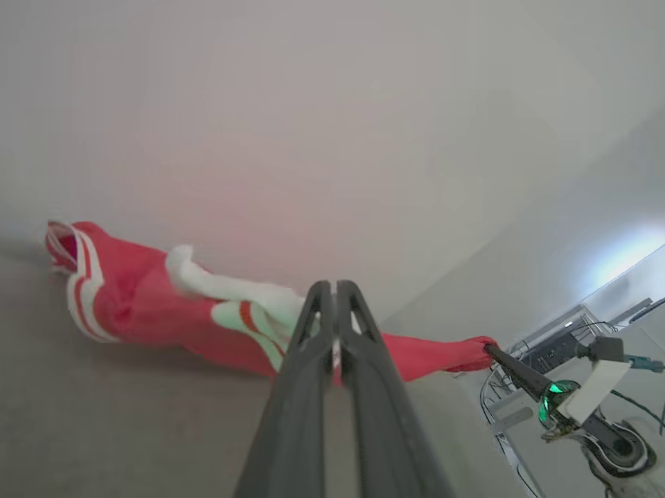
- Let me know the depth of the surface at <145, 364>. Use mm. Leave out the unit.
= 276
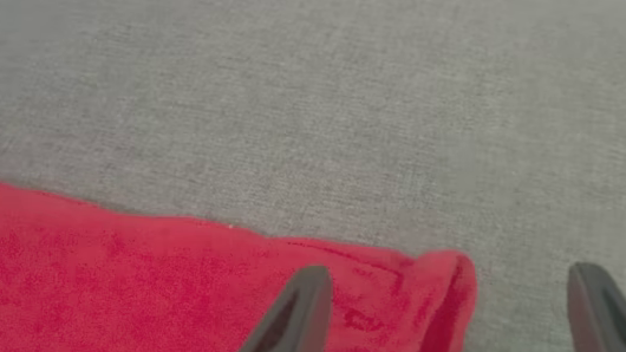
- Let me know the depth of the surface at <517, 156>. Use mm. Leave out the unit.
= 197
